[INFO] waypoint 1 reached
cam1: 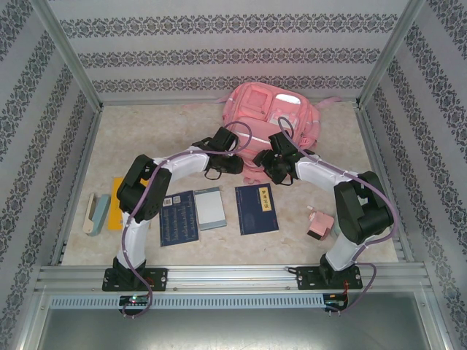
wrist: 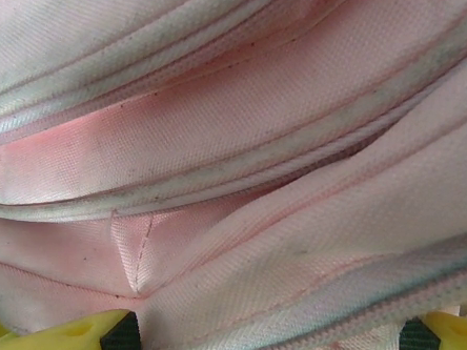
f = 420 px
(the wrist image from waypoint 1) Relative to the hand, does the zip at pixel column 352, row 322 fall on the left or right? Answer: Right.
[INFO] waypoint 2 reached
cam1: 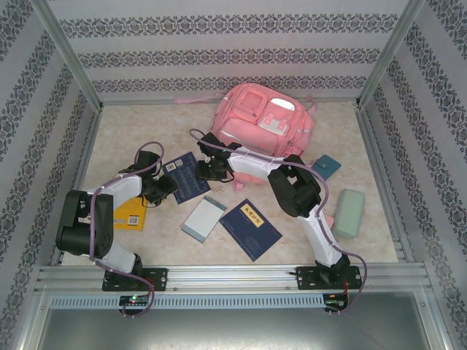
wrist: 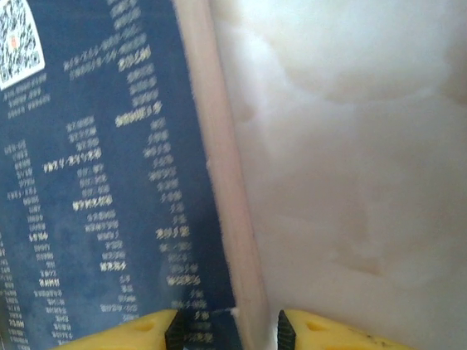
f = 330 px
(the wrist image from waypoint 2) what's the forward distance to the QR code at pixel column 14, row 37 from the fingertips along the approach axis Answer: 5.1 cm.
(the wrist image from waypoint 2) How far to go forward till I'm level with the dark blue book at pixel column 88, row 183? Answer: 2.7 cm.
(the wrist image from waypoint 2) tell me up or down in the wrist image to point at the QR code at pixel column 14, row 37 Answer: Up.
